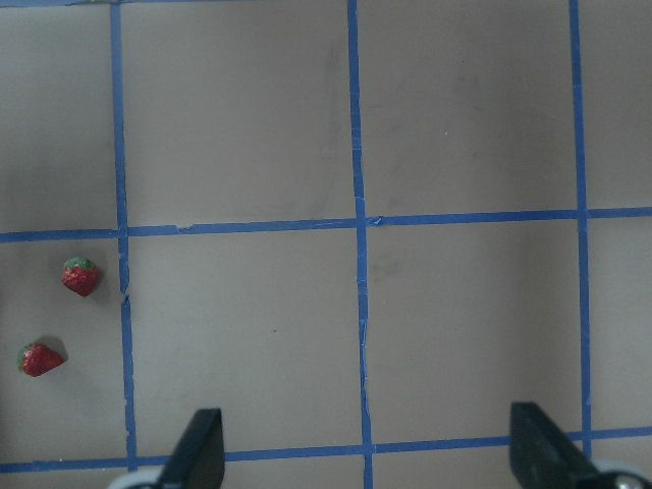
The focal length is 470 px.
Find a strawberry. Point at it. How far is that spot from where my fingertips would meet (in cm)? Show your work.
Where the fingertips would meet: at (363, 416), depth ≈ 16.0 cm
Strawberry: at (79, 272), depth ≈ 45.4 cm
Ahead = object depth − fingertip depth = 45.4 − 16.0 = 29.4 cm
Right of the fingertips ≈ -25.0 cm
Down from the fingertips ≈ -3.2 cm
Total distance = √(ahead² + right² + down²) = √(29.4² + (-25.0)² + (-3.2)²) = 38.7 cm
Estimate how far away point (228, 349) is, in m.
0.488
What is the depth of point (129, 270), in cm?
48.1
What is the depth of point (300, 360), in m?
0.491
